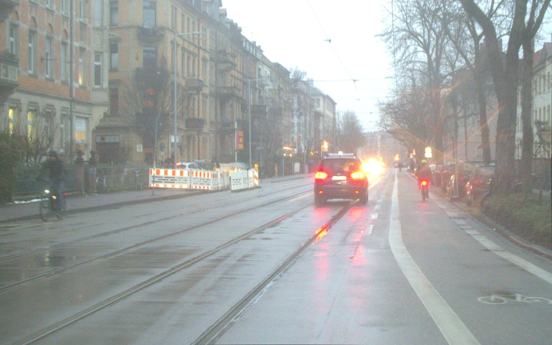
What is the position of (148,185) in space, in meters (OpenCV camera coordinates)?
(-6.44, 0.81, 50.56)

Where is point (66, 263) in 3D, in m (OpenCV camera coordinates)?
(-5.57, 2.52, 26.50)

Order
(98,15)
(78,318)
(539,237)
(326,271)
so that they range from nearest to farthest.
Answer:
(78,318) < (326,271) < (539,237) < (98,15)

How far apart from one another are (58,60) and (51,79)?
80.8 inches

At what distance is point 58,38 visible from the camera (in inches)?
2132

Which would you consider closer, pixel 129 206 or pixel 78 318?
pixel 78 318

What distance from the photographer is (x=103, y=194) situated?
41.5 metres

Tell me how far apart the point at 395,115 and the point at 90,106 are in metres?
44.7

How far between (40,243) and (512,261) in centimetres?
832

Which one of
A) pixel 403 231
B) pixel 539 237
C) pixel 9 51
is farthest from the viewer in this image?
pixel 9 51

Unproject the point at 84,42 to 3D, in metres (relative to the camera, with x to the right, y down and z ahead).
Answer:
(-11.04, -7.31, 57.31)

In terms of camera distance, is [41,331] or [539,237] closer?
[41,331]

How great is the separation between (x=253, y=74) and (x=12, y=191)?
68.8 feet

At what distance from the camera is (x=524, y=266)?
1535 cm

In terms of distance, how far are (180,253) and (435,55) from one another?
36.2 m

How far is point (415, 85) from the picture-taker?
52.0 ft

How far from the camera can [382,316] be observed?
9.66 metres

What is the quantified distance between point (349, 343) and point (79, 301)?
389cm

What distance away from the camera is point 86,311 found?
32.5 feet

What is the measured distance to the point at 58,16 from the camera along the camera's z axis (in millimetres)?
53611

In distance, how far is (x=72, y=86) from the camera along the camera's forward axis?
5587cm

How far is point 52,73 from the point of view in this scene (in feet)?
172

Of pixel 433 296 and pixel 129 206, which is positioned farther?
pixel 129 206
